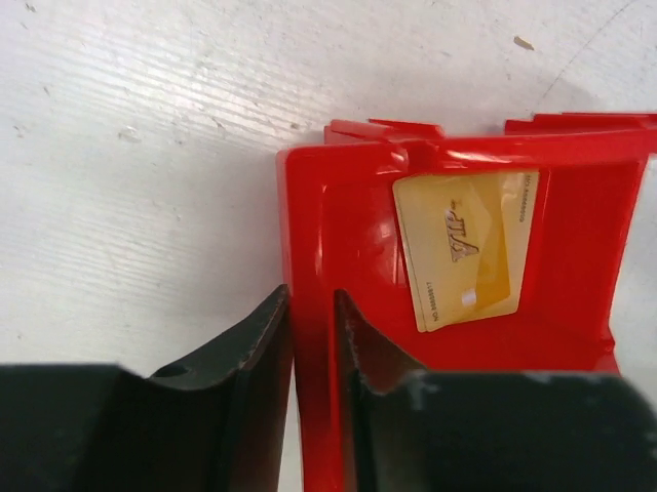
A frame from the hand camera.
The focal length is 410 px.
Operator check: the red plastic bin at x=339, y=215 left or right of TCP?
right
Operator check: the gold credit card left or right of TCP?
right
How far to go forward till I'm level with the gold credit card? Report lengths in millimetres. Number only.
61
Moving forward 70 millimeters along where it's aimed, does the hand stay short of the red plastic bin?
Nope
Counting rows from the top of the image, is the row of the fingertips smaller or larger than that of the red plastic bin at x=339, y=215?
Larger
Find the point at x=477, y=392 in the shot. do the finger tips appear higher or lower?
Higher
